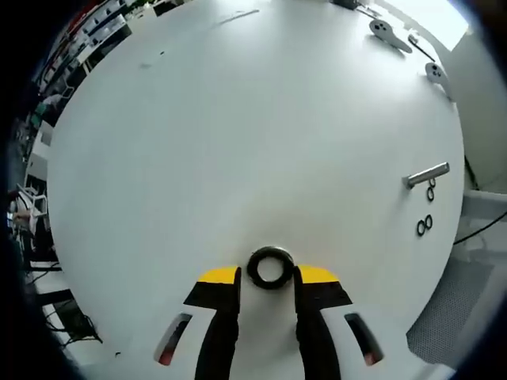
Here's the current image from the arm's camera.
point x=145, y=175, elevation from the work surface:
0.000 m.
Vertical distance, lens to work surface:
0.130 m.
